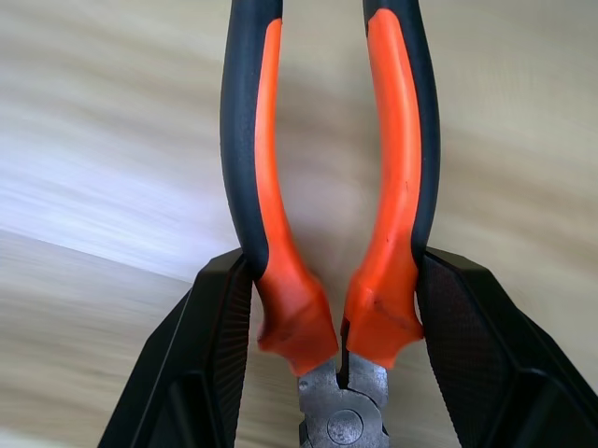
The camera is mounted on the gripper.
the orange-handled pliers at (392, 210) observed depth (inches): 3
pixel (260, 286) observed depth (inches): 3
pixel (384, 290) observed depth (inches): 3
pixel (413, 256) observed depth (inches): 3
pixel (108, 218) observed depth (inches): 5
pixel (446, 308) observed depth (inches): 3
